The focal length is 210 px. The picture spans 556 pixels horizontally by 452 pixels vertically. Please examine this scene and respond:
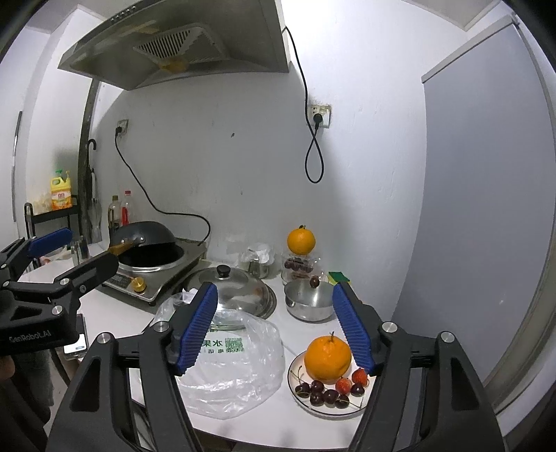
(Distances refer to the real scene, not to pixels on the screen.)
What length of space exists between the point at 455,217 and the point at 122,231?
1.039 m

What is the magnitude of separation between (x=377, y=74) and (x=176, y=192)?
1021 millimetres

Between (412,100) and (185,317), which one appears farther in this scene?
(412,100)

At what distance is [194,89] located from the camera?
0.763m

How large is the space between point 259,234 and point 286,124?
17.61 inches

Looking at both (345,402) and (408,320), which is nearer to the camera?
(345,402)

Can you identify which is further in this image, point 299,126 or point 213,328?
point 299,126

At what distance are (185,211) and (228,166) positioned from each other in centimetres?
27.6

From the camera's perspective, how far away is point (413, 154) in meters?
0.705

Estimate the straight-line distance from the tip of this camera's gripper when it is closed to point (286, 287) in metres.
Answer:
0.501

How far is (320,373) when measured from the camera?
31.3 centimetres

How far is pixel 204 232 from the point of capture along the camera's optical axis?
89.0 centimetres

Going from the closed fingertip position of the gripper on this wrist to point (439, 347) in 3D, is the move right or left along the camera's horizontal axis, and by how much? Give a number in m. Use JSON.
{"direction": "right", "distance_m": 0.065}

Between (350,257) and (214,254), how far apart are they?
1.883 feet

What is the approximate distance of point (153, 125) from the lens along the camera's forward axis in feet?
2.690

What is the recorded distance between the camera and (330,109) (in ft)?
2.359

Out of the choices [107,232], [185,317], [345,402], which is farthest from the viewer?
[107,232]

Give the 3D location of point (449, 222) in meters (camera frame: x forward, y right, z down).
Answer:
(0.405, 0.439, -0.013)

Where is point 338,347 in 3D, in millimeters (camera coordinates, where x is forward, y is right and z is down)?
(332, 116, 218)

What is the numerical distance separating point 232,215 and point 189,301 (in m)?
0.446

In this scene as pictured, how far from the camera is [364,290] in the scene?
0.849 metres

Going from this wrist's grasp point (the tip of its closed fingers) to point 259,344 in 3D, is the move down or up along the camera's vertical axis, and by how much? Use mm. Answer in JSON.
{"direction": "down", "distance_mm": 214}

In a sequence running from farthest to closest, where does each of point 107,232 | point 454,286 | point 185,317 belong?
1. point 107,232
2. point 454,286
3. point 185,317

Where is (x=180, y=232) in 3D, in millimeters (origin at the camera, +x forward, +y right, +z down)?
(907, -426, 25)

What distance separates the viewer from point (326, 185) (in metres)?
0.785

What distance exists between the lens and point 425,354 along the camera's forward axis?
0.193 ft

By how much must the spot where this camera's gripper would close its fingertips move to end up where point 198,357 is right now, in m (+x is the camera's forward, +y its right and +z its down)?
(0.246, -0.164, 0.241)
